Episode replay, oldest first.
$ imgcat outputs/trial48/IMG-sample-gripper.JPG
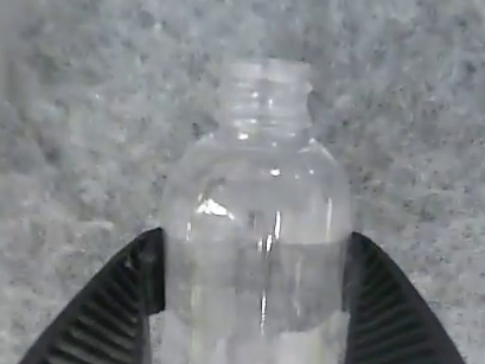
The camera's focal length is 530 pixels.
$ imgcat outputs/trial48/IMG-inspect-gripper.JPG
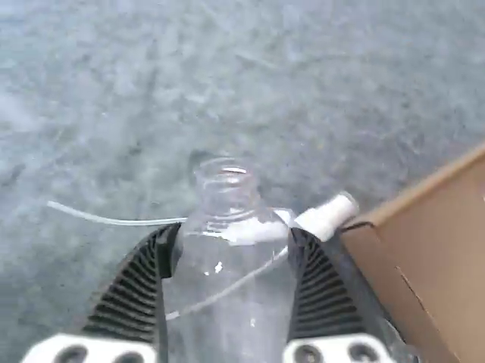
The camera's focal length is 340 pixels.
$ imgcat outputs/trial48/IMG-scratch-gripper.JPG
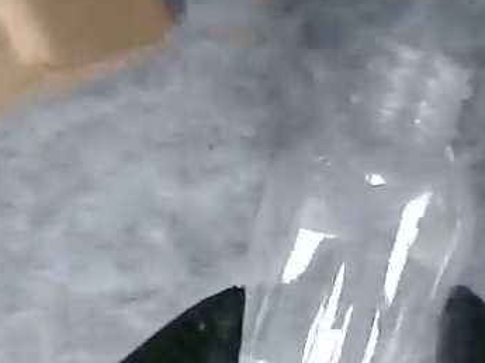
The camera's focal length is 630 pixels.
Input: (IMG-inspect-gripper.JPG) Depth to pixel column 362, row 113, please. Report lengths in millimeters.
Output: approx. 299 millimeters
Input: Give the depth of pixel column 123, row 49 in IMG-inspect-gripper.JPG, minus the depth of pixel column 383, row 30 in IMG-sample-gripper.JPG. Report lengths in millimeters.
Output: 150 millimeters
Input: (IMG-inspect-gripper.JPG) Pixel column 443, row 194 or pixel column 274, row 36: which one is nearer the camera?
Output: pixel column 443, row 194
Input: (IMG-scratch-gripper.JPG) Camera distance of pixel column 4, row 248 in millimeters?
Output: approx. 165 millimeters
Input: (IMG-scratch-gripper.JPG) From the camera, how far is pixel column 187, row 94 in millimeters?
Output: approx. 146 millimeters
